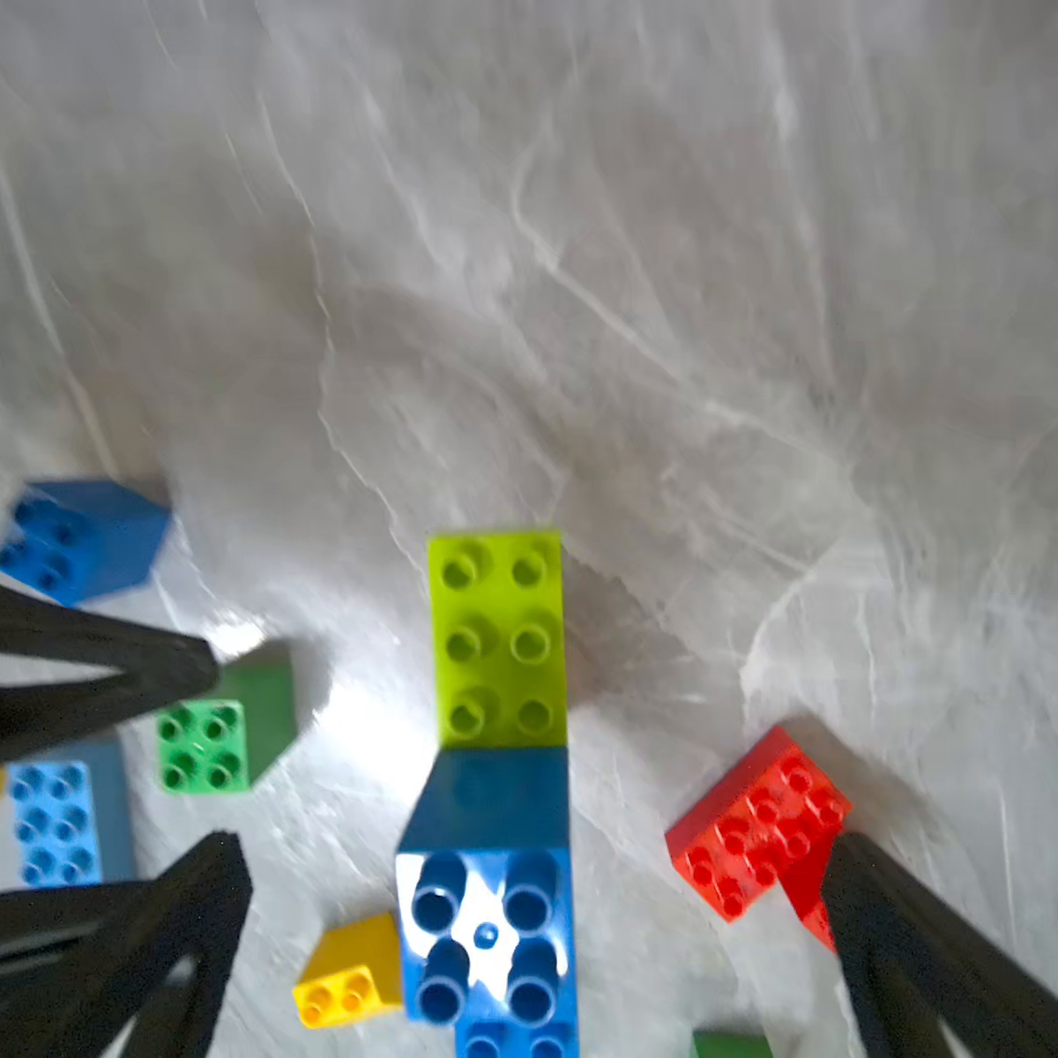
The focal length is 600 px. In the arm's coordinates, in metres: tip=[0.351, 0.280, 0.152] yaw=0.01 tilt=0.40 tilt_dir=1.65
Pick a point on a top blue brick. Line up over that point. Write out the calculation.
Top blue brick: at (486, 924)
Spot straight below the gripper: (539, 811)
Gap right in the image ≈ -0.010 m
Gap up in the image ≈ -0.017 m
Image right, in the arm's axes = (cos(yaw), sin(yaw)) = (cos(0.01), sin(0.01)) = (1.000, 0.010)
Image up, in the arm's axes = (-sin(yaw), cos(yaw)) = (-0.010, 1.000)
Move = gap right * image right + gap up * image up = -0.010 * (1.000, 0.010) + (-0.017) * (-0.010, 1.000) = (-0.010, -0.017) m
Goal = tip + move = (0.351, 0.280) + (-0.010, -0.017) = (0.341, 0.263) m
Distance to move = sqrt((-0.010)^2 + (-0.017)^2) = 0.01972 m
Already lined up (within 0.02 m)? 0.01972 < 0.02, so yes
